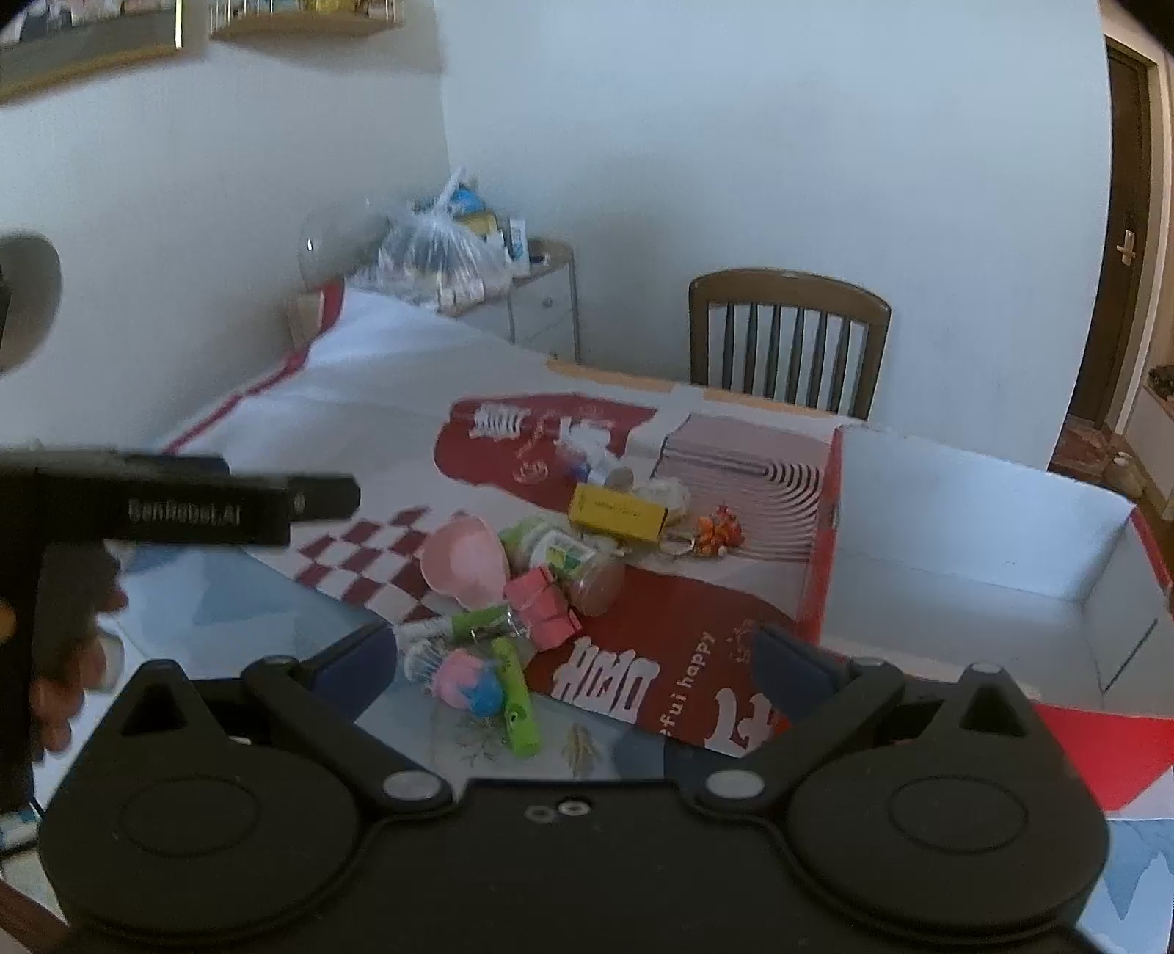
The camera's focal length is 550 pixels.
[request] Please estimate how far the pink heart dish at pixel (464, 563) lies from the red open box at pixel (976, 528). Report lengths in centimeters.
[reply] 39.6
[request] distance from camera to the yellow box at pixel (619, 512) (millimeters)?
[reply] 410
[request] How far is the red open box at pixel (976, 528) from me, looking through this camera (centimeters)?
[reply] 34.1
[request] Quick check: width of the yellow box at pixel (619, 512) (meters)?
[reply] 0.034
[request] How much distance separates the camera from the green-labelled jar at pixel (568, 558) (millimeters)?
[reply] 367
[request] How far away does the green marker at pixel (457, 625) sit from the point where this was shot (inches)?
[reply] 14.0
